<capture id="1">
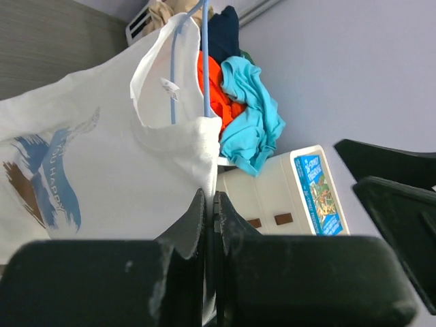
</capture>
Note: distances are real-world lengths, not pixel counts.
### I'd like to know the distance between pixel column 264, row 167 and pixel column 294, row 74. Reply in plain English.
The real-world distance between pixel column 264, row 167 and pixel column 294, row 74 is approximately 30.5 cm.

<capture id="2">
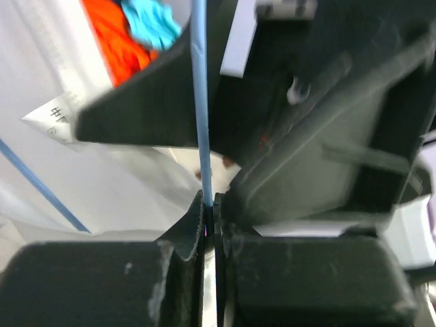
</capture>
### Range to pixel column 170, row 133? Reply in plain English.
From the viewpoint of this photo, pixel column 170, row 133 is 14.3 cm away.

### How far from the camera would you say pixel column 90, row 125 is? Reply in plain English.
Pixel column 90, row 125 has a depth from the camera of 11.3 cm.

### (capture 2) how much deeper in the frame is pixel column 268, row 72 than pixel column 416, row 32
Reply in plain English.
With pixel column 416, row 32 set to zero depth, pixel column 268, row 72 sits at 5.9 cm.

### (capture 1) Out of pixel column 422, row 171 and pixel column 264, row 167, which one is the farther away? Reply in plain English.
Between pixel column 264, row 167 and pixel column 422, row 171, the one that lies farther from the camera is pixel column 264, row 167.

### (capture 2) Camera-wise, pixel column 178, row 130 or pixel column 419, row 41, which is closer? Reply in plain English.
Measured from the camera, the closer of pixel column 178, row 130 and pixel column 419, row 41 is pixel column 419, row 41.

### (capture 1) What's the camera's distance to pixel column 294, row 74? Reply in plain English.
In camera coordinates, pixel column 294, row 74 has a depth of 73.2 cm.

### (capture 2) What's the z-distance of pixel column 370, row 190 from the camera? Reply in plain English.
The distance from the camera to pixel column 370, row 190 is 11.4 cm.

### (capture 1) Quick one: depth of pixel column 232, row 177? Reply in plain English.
The camera is separated from pixel column 232, row 177 by 64.6 cm.

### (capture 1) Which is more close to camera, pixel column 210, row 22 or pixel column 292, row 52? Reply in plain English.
Measured from the camera, the closer of pixel column 210, row 22 and pixel column 292, row 52 is pixel column 210, row 22.

